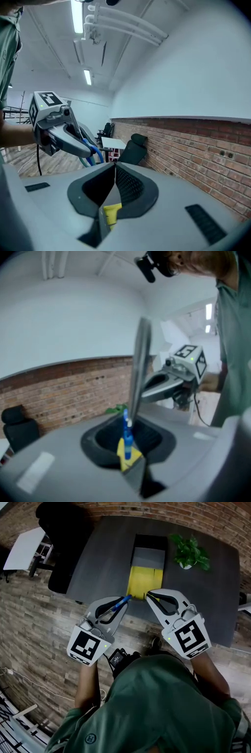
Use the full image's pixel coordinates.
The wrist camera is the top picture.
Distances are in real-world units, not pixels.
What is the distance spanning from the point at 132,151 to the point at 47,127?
1.148 m

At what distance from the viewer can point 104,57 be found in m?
1.746

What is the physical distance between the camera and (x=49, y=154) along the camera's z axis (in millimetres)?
130

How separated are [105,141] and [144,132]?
92.5 cm

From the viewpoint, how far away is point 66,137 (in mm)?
115

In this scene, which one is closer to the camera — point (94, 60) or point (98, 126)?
point (94, 60)

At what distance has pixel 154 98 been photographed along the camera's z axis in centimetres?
94.5

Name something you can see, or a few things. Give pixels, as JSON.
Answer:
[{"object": "wall", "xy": [203, 142]}]

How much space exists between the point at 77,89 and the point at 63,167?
4.105 metres

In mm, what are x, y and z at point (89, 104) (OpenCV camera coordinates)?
(-2068, -1206, 3826)

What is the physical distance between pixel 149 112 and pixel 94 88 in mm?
4049

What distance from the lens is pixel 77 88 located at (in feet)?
11.385

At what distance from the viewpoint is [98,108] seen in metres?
4.031

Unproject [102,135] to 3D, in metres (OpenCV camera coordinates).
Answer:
(-1.172, 0.490, 3.604)

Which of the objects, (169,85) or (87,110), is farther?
(87,110)

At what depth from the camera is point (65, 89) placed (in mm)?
3216

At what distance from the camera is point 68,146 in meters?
0.111

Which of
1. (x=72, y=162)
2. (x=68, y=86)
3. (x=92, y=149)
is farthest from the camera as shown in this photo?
(x=68, y=86)
